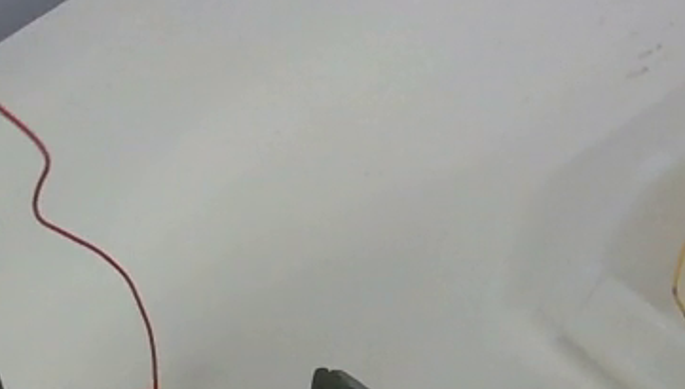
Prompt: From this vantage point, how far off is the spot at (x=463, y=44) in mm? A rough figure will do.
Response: 497mm

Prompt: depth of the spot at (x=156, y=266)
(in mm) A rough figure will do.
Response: 423mm

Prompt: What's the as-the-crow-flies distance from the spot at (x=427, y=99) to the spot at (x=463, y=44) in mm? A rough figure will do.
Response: 45mm

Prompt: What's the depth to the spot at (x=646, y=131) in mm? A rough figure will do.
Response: 437mm

